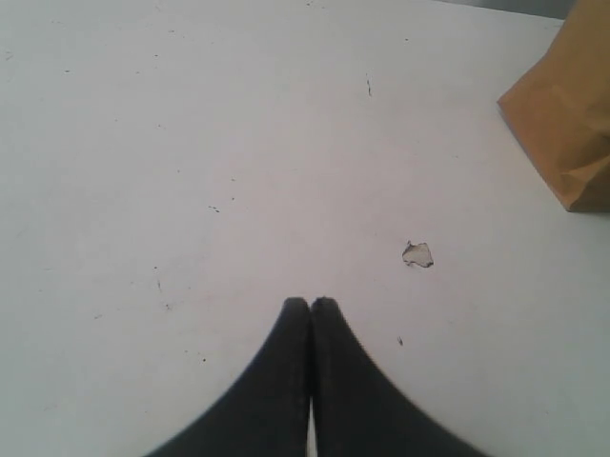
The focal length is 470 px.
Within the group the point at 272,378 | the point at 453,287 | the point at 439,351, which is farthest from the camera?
the point at 453,287

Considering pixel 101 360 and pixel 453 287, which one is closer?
pixel 101 360

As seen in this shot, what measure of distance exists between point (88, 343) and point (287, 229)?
0.135m

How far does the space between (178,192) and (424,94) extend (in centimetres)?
27.2

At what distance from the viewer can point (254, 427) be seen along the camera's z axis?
0.065 m

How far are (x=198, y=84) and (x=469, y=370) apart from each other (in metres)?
0.325

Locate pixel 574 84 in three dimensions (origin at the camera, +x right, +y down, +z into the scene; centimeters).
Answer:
(19.8, -9.0, 34.7)

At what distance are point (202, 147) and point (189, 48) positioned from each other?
16.2 centimetres

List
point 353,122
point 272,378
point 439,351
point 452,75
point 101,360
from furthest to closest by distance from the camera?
point 452,75, point 353,122, point 439,351, point 101,360, point 272,378

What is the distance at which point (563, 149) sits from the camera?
0.360 m

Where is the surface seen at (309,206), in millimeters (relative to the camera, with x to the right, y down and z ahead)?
(4, -1, 335)

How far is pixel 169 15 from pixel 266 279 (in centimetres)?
37.0

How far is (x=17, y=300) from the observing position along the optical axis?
0.255 metres

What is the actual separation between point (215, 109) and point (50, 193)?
151 mm

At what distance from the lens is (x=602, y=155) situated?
33.7cm

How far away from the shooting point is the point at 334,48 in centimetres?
51.7

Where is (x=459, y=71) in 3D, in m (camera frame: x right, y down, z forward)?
(0.170, -0.148, 0.514)

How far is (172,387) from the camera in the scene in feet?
0.760

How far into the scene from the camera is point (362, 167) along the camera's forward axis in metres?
0.375

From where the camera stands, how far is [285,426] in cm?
6.6

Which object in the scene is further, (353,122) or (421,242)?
(353,122)

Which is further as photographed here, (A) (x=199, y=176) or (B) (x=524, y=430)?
(A) (x=199, y=176)

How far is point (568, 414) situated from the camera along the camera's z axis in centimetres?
24.9
